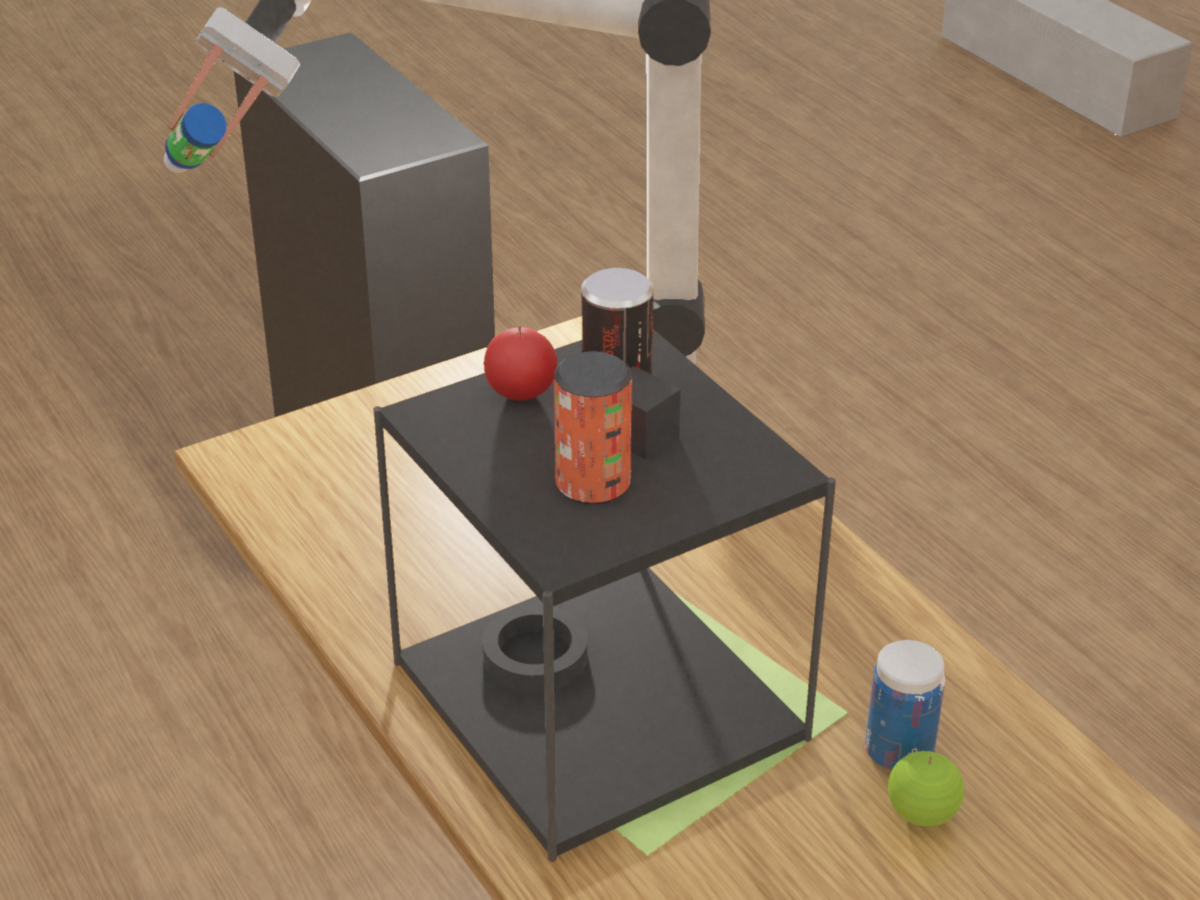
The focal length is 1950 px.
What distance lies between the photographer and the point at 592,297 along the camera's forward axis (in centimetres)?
175.9

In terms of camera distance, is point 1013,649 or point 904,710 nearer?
point 904,710

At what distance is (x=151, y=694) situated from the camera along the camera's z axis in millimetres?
3269

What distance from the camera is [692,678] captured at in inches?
77.89

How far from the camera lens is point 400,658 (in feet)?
6.586

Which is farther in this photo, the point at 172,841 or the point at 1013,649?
the point at 1013,649

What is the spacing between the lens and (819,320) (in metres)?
4.203

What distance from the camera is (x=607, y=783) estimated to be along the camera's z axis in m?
1.861

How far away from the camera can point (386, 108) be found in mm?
3040

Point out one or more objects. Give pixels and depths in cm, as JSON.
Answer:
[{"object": "jar", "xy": [904, 702], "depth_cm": 183.8}]

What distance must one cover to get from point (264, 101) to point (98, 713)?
1043mm

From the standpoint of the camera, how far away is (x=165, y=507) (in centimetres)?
367.5

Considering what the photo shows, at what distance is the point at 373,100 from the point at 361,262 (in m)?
0.284

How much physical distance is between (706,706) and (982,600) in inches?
63.98

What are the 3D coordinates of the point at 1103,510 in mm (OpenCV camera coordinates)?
(949, 114, 3675)

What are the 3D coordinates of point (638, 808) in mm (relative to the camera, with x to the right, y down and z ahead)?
(36, 338, 1840)

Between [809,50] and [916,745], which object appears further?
[809,50]

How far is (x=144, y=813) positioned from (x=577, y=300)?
1.647 metres
